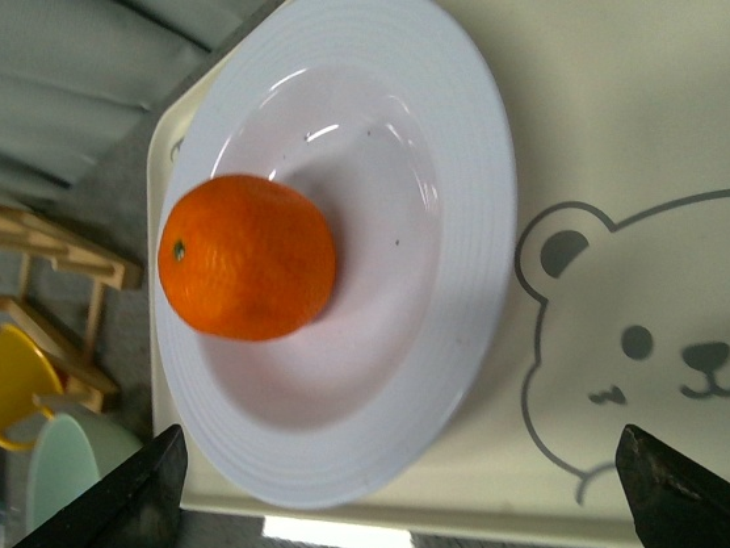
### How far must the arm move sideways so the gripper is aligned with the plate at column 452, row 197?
27 millimeters to the right

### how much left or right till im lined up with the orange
45 millimeters to the left

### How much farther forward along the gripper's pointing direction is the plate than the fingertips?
approx. 99 millimeters

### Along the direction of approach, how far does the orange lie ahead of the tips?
approx. 103 millimeters

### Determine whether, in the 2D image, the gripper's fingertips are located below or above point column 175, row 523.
above

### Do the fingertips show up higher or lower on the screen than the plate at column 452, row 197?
lower

